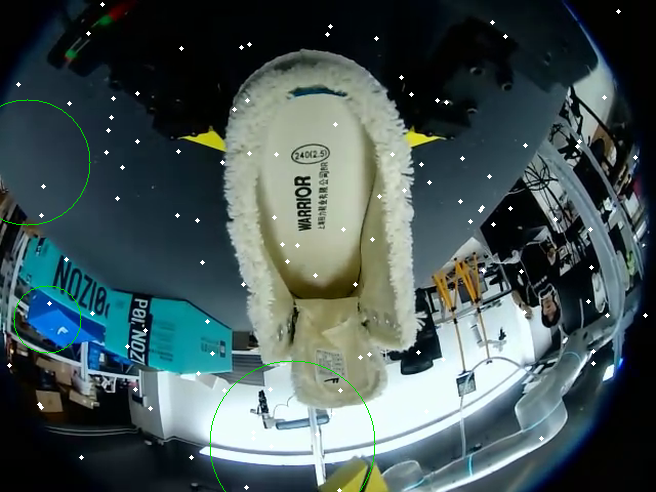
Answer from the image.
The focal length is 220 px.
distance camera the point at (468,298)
250.7 cm
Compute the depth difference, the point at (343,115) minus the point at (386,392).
-217.9 cm
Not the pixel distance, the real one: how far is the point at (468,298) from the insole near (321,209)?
348.2 cm
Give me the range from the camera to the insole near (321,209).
12.4 cm
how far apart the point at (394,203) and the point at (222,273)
23.2 cm
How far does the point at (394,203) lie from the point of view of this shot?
7.9 cm
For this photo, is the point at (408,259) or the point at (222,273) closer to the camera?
the point at (408,259)
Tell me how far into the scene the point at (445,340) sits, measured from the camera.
250.9 cm
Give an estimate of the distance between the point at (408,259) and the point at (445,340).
351.9 cm
